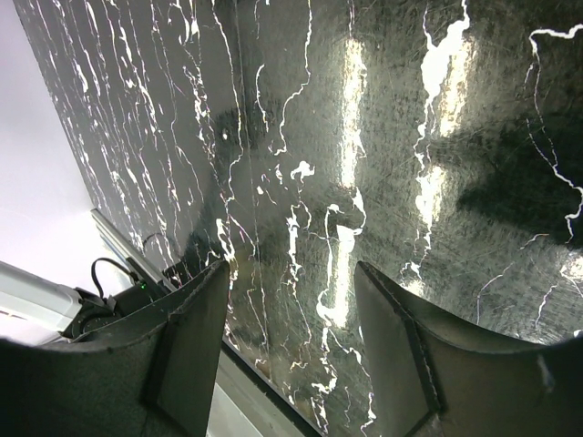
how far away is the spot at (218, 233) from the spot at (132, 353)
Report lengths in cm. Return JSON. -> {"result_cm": 29.0}
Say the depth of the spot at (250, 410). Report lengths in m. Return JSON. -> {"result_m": 0.507}
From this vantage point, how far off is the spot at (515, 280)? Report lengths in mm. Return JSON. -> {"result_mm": 148}
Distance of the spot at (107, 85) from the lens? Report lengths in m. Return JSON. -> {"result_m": 0.406}
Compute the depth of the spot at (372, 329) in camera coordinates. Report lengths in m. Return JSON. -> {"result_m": 0.118}
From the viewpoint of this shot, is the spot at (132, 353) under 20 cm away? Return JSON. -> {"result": true}
